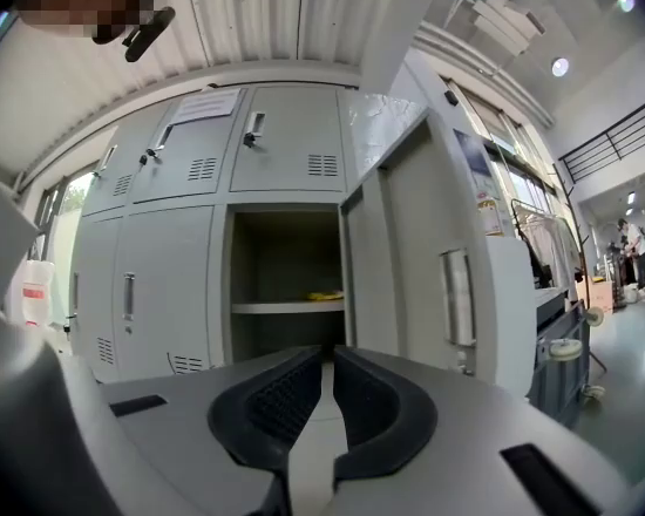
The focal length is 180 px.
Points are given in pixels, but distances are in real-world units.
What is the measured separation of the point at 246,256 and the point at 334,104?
52.4 cm

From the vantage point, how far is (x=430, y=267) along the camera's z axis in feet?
0.56

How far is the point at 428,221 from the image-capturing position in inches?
6.94

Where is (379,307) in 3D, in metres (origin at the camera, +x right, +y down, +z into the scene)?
(0.081, 0.072, 0.243)

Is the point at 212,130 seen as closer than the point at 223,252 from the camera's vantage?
No

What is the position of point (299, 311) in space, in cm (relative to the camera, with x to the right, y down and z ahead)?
(-5.0, 11.5, 37.4)

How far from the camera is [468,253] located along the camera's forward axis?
132 mm

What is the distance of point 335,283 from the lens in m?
0.66

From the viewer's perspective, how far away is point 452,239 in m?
0.15

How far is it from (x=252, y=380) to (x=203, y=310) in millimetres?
319

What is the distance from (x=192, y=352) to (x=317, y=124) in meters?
0.61

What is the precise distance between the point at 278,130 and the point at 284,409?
52.8 cm

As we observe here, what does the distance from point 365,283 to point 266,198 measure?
0.865 ft

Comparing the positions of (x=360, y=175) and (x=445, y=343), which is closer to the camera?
(x=445, y=343)

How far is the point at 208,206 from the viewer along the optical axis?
1.127 ft

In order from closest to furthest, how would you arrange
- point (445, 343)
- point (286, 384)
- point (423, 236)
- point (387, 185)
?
point (286, 384)
point (445, 343)
point (423, 236)
point (387, 185)

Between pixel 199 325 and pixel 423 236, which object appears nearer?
pixel 423 236

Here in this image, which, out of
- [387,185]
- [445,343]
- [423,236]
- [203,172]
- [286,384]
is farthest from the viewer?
[203,172]

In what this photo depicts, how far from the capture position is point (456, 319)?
0.14 meters

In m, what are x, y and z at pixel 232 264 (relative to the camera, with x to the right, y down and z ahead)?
(-0.192, 0.014, 0.360)

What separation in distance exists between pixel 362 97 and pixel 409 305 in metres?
1.43

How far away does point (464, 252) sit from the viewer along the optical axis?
136mm

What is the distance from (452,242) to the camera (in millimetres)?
150
